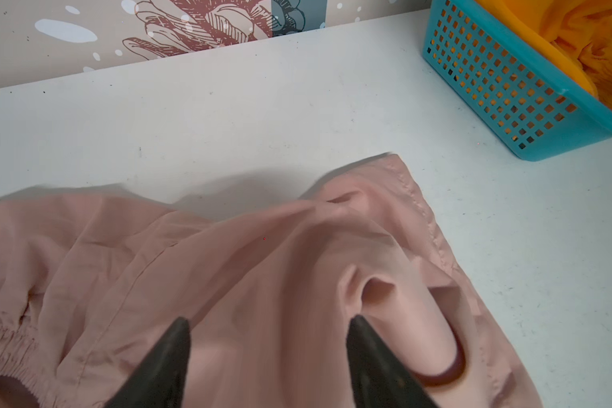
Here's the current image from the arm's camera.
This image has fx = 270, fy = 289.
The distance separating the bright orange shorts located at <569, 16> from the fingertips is 448 millimetres.
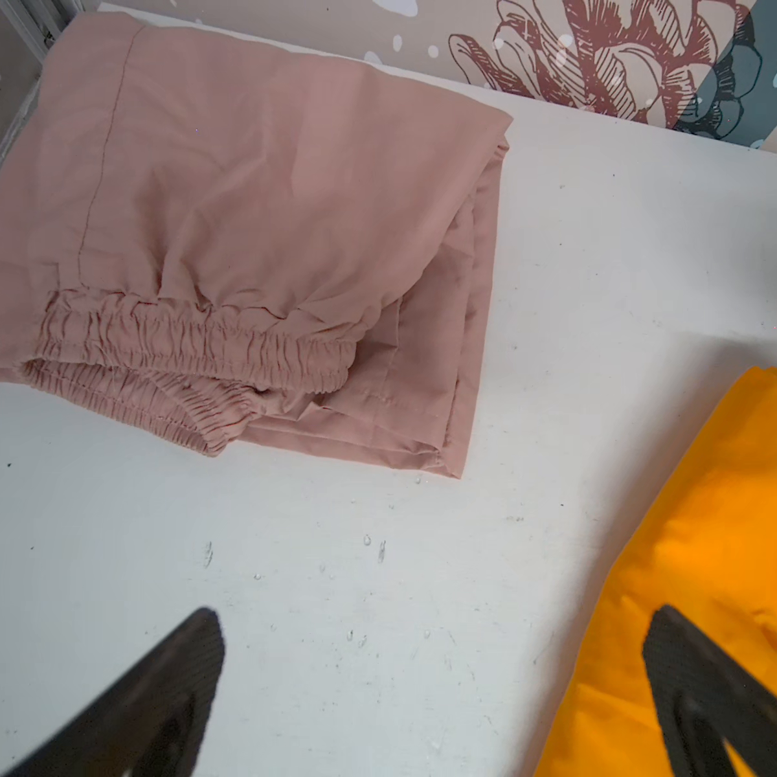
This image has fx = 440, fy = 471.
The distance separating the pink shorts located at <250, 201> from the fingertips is 267 millimetres.
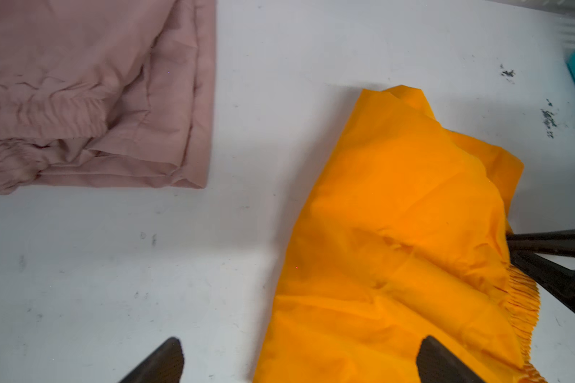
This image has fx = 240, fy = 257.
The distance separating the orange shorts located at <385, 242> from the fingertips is 153 millimetres.
